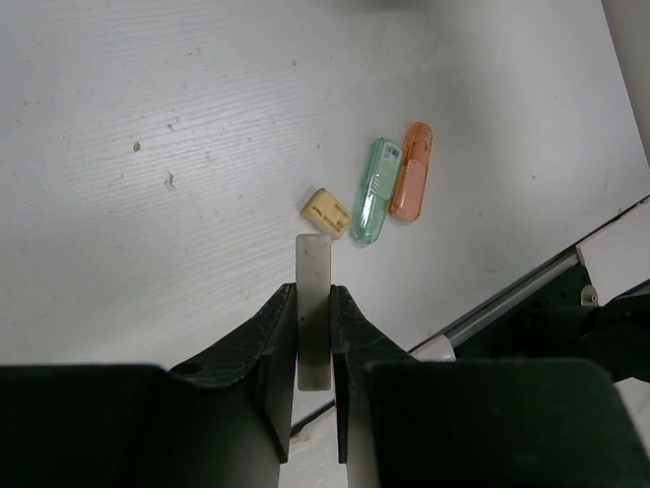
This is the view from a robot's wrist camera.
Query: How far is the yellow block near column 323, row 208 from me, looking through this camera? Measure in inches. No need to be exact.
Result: Seen from the camera, the yellow block near column 323, row 208 lies at a depth of 11 in.
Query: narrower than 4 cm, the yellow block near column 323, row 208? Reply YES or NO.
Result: YES
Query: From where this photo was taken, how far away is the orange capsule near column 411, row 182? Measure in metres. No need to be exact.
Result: The orange capsule near column 411, row 182 appears at a camera distance of 0.32 m.
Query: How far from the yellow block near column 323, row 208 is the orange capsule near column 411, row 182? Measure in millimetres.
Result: The real-world distance between the orange capsule near column 411, row 182 and the yellow block near column 323, row 208 is approximately 83 mm.
